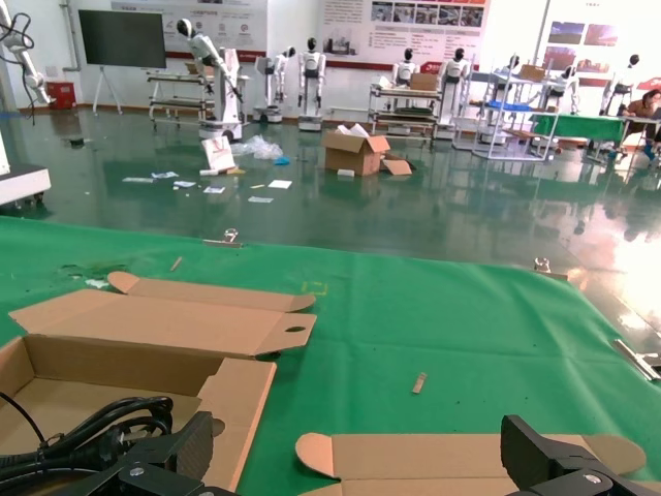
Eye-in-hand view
Please tell me the depth of the holed lid at [156, 331] as seen from the camera. Round it. Tell me briefly.
Looks like 44 cm.
Is the spot at [545, 143] less than 300 cm from the camera? (yes/no)
No.
What's the distance from my viewpoint to the spot at [68, 284]? Round it. Tell me briefly.
59 cm or so.
Please identify which of the spot at [220, 178] and the spot at [95, 50] is nearest the camera. Answer in a sentence.
Pretty sure it's the spot at [220, 178].
Is the spot at [294, 130] at less than 400 cm from the camera? (yes/no)
No.
What depth does the camera see the spot at [557, 304] at? Round it. Answer in a sentence.
It's about 63 cm away.
What distance separates the spot at [132, 197] from the camera? Round it. Tell me briefly.
316 cm, roughly.
